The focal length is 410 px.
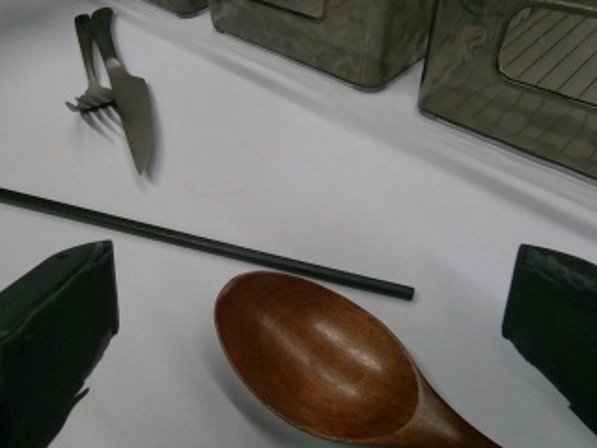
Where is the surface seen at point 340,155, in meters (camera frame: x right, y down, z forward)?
(0.019, -0.032, 0.193)

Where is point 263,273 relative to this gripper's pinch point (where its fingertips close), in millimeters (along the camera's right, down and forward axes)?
(-12, 10, 19)

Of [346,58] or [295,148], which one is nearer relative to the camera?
[295,148]

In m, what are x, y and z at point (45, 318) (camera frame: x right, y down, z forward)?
(-0.038, 0.014, 0.058)

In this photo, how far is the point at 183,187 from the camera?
186mm

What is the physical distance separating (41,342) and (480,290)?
13.1 cm

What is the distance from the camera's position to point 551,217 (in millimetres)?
161

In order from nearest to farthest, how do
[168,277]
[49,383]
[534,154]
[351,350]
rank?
1. [49,383]
2. [351,350]
3. [168,277]
4. [534,154]

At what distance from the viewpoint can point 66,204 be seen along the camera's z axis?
0.182 metres

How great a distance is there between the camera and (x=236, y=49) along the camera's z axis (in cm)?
27.2

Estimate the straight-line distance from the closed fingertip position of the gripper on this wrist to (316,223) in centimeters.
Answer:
5.5

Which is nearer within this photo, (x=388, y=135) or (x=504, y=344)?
(x=504, y=344)

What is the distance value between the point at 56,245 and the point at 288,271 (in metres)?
0.102

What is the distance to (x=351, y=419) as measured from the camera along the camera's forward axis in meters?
0.107

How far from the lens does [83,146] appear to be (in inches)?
8.37

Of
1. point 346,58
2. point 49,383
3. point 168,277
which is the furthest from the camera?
point 346,58

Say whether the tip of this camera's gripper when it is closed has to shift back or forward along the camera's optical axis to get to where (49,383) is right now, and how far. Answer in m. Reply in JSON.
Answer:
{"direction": "back", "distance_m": 0.053}

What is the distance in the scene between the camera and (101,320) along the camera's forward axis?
75mm

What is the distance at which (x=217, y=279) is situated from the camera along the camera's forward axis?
152 mm

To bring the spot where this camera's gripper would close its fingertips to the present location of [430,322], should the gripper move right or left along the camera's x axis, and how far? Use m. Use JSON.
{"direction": "right", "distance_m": 0.042}

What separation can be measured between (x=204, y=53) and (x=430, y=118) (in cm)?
15.9

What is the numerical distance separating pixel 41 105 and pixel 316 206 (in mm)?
196

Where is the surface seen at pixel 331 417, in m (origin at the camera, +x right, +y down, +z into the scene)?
(0.008, 0.051, 0.107)

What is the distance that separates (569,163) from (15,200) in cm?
24.8

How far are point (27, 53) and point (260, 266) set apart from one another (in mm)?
284

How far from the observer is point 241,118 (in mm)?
219

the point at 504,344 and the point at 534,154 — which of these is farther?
the point at 534,154
